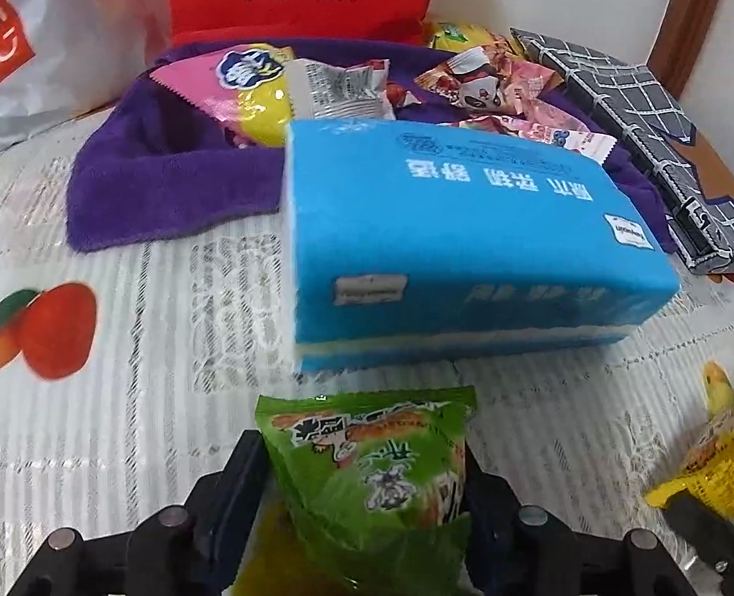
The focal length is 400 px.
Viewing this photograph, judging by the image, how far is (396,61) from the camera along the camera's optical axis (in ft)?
1.02

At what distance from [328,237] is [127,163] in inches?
4.64

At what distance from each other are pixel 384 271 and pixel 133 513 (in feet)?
0.36

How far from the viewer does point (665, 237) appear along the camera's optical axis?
235 millimetres

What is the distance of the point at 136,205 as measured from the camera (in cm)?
15.6

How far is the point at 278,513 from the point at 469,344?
0.09 m

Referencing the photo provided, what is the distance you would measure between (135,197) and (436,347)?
0.14m

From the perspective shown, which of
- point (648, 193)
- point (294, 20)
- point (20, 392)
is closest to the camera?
point (20, 392)

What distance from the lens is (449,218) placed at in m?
0.11

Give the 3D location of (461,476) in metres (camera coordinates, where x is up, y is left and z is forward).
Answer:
(-0.043, -0.023, 0.087)

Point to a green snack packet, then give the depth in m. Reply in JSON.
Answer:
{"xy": [376, 486], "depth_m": 0.082}

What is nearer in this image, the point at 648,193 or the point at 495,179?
the point at 495,179

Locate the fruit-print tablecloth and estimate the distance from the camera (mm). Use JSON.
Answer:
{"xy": [37, 439], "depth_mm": 104}

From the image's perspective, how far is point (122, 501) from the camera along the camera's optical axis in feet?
0.33

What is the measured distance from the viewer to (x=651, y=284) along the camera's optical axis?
12.4 centimetres

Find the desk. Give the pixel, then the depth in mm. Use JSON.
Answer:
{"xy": [113, 457], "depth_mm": 108}

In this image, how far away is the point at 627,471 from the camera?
5.14 inches

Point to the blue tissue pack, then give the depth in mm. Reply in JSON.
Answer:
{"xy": [460, 234], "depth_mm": 111}

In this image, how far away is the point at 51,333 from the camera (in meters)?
0.13

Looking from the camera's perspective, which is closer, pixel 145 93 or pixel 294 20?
pixel 145 93

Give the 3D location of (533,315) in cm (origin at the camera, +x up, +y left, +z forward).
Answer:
(-0.5, -5.7, 12.7)
